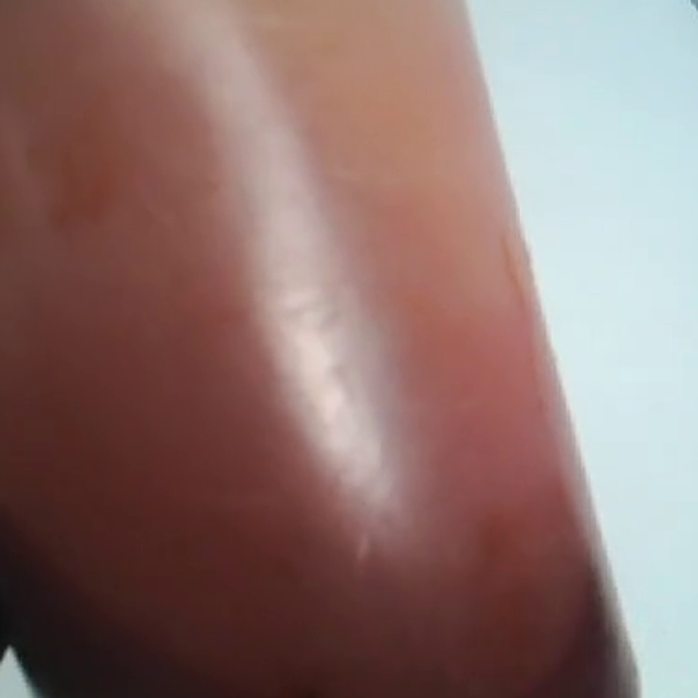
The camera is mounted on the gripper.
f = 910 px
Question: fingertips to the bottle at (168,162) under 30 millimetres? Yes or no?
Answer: no

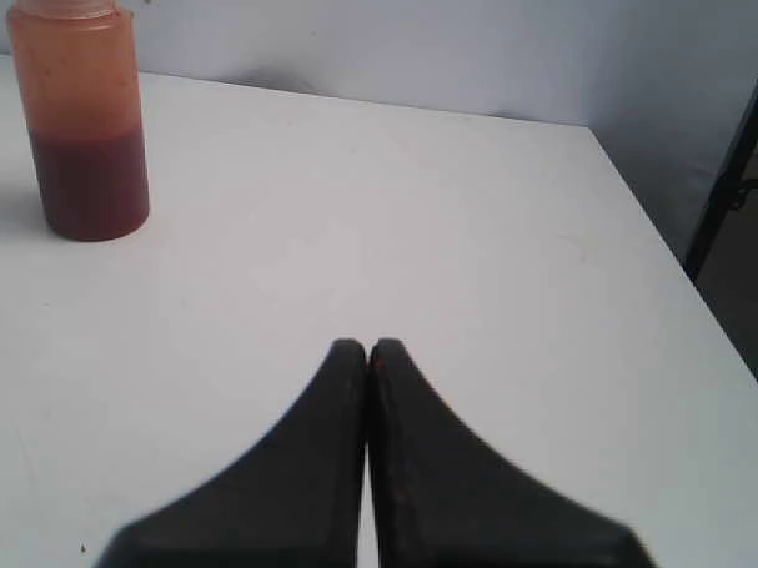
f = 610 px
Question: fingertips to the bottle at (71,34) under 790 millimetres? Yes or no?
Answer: yes

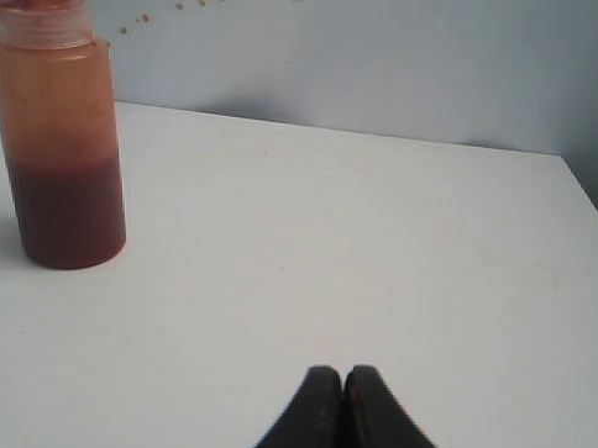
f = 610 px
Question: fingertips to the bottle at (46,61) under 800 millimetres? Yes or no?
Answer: yes

